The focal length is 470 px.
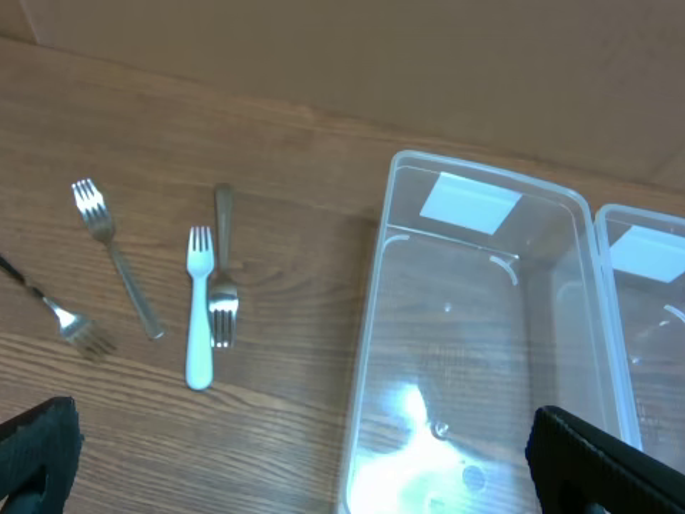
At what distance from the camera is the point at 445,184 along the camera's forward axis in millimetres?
455

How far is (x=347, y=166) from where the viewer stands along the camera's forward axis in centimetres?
55.1

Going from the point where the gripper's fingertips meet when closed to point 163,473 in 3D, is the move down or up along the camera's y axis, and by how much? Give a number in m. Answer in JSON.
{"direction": "down", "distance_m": 0.129}

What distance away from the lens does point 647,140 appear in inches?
22.79

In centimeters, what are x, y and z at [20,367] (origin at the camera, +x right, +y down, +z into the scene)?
(-26.2, 9.0, 35.6)

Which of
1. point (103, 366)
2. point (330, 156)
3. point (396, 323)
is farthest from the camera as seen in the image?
point (330, 156)

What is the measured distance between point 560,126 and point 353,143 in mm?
249

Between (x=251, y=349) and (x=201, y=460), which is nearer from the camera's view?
(x=201, y=460)

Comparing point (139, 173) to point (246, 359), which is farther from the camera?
point (139, 173)

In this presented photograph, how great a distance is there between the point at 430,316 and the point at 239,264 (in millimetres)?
193

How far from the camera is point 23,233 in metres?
0.42

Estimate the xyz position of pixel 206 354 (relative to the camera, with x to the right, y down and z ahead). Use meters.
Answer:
(-0.116, 0.083, 0.387)

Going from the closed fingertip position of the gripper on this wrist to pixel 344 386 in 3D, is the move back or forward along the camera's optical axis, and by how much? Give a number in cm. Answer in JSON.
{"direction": "forward", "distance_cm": 30.8}

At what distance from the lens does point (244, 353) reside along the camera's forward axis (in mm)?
401

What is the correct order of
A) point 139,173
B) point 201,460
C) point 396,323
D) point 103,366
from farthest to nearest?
point 139,173
point 396,323
point 103,366
point 201,460

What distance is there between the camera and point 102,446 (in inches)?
13.31

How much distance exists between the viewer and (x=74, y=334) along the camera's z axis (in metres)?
0.38

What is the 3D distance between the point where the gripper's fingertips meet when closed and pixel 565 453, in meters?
0.05

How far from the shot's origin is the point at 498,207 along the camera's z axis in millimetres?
469

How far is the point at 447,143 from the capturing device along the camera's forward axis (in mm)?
605

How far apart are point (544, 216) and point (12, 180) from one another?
1.765 feet

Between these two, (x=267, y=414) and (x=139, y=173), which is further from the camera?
(x=139, y=173)

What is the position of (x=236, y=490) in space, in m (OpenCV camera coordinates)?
(-0.080, 0.176, 0.341)

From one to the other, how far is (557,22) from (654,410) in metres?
0.39

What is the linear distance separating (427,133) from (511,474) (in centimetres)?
40.3

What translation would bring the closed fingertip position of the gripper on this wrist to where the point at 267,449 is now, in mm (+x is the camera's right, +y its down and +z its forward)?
(-51, 118, 267)

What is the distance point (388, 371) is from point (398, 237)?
151mm
